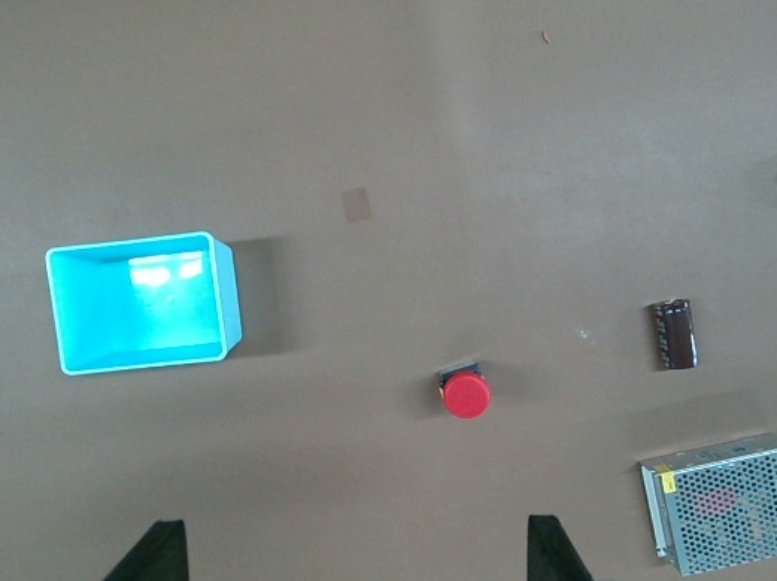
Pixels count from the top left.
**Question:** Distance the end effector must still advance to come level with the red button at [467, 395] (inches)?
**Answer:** Around 12.2 inches

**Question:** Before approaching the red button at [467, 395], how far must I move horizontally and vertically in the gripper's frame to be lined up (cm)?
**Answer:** 6.8 centimeters right / 3.3 centimeters down

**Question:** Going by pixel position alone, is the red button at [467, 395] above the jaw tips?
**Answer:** Yes

